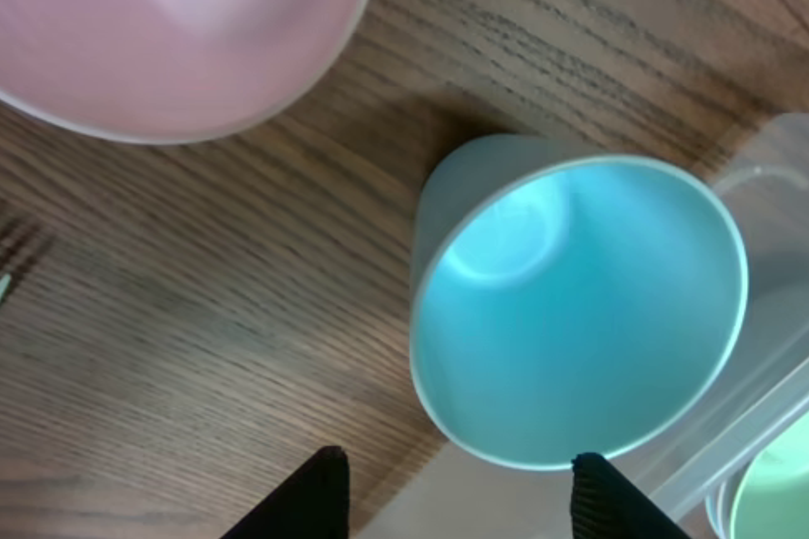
- Guess how far the teal cup near <580, 273> is from the lens. [millimetres] No need to be exact. Say it as you would aloud.
- one hundred eighty millimetres
- Sideways, where's the teal cup near <580, 273> compared to the fingertips, in millimetres? No need to be exact. Say it as you would aloud.
- right by thirty-nine millimetres
